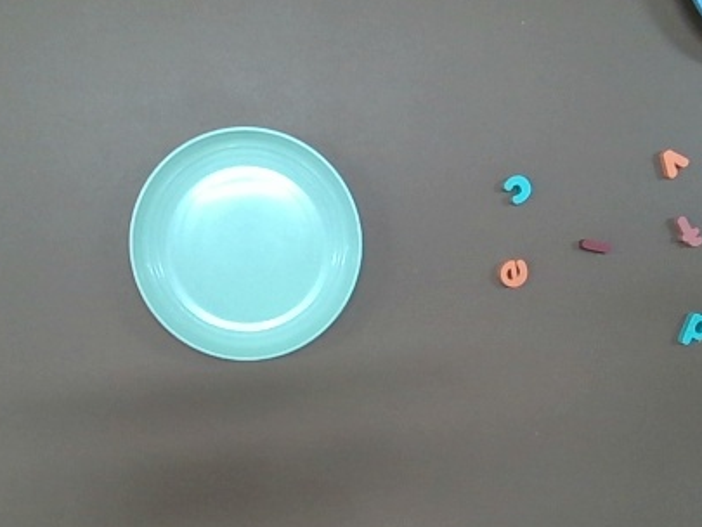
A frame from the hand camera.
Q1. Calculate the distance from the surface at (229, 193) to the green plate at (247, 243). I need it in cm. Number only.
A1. 4.6

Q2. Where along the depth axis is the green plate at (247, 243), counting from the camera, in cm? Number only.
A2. 59.2

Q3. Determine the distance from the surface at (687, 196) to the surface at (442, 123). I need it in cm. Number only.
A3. 24.3

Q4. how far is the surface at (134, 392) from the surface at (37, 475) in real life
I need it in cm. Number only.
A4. 11.9

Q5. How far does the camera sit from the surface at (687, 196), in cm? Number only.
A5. 66.1

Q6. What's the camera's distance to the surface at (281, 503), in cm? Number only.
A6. 61.3

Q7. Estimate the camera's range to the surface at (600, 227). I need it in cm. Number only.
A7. 64.9

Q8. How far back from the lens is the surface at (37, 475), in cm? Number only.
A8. 57.5

